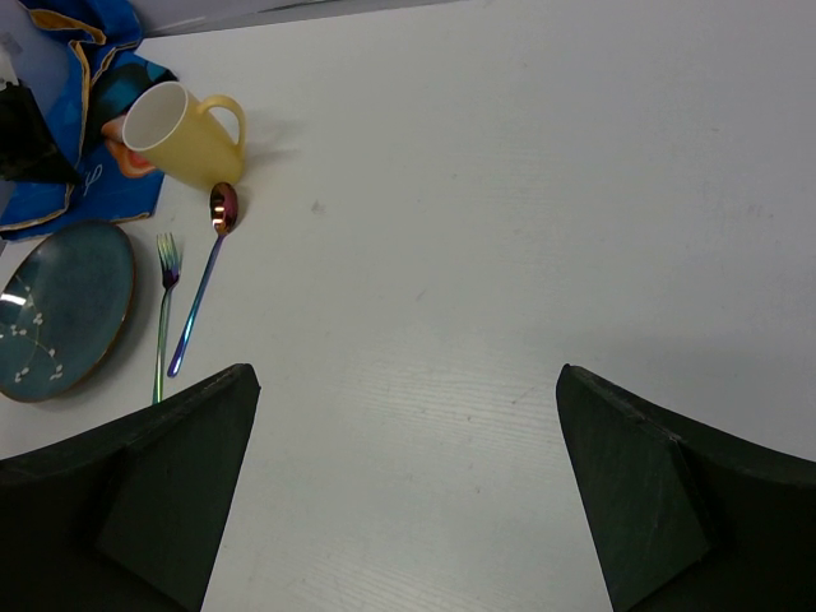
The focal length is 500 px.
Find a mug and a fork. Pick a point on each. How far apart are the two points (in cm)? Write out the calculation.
Mug: pixel (184, 135), depth ≈ 47.1 cm
Fork: pixel (163, 319), depth ≈ 52.1 cm
Offset in the image plane ≈ 18.0 cm
Depth offset = 52.1 - 47.1 = 5.0 cm
Distance = √(offset in the image plane² + depth offset²) = √(18.0² + 5.0²) = 18.7 cm
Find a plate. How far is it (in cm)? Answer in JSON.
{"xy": [64, 306], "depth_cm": 57.4}
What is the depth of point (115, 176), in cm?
63.4
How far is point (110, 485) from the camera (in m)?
0.078
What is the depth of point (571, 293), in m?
0.381
